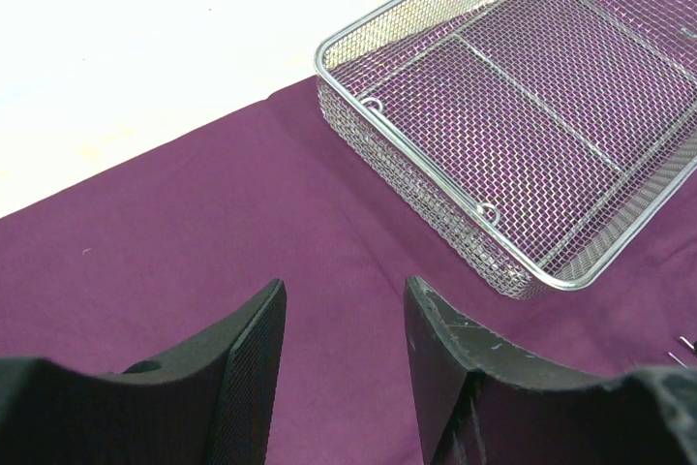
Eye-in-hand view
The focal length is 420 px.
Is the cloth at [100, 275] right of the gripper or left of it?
Left.
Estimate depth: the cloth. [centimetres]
30.4 cm.
